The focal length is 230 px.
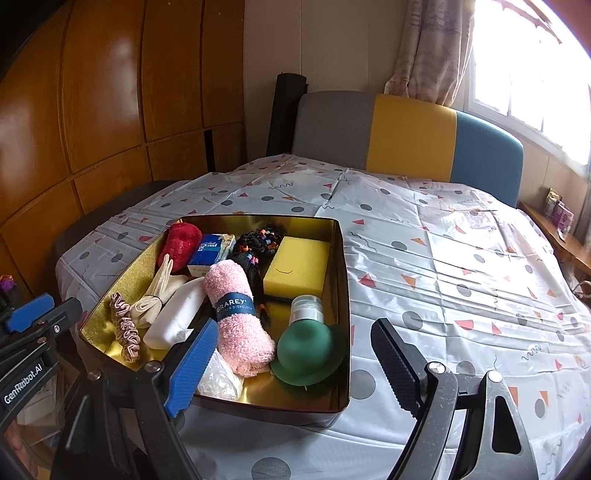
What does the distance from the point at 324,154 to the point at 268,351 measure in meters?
0.979

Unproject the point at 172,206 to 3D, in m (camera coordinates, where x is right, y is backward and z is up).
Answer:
(-0.332, -0.546, 0.142)

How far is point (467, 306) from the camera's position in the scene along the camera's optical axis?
10.47 inches

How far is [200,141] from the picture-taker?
3.531 ft

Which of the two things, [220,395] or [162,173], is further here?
[162,173]

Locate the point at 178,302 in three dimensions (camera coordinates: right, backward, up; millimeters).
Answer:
(-128, -226, -49)

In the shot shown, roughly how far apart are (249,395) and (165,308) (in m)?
0.135

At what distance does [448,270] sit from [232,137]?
141.6cm

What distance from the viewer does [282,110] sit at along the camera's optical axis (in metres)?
1.034

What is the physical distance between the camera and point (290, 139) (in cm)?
108.7

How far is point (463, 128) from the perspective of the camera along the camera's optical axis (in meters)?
0.640

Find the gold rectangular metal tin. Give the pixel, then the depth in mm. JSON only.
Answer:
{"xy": [341, 266], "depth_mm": 257}

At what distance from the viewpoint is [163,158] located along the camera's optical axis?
0.903m

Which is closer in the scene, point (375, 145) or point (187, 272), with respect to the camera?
point (187, 272)

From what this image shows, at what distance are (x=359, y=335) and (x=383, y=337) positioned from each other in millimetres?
151

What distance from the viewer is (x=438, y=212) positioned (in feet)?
1.773

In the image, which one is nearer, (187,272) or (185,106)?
(187,272)

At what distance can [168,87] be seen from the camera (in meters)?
0.739
